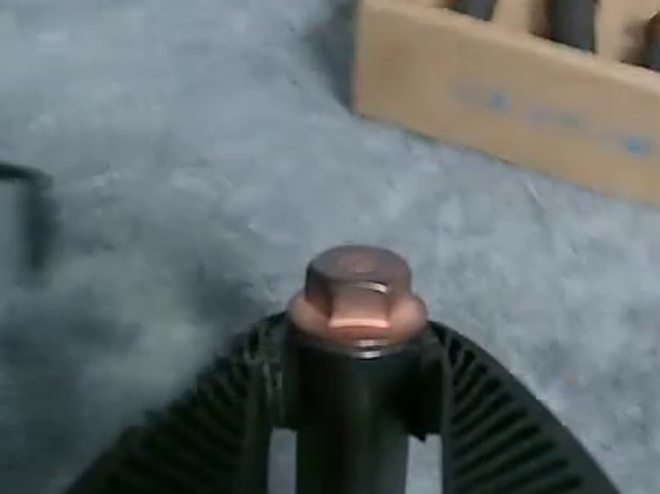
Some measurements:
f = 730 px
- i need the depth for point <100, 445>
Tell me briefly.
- Estimated at 19.1 cm.
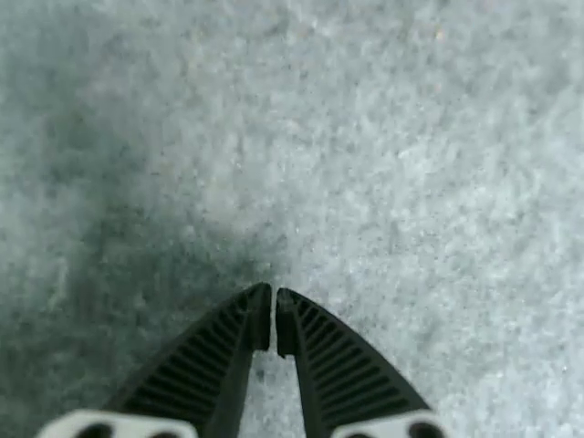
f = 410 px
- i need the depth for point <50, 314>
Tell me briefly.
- Estimated at 12.7 cm.
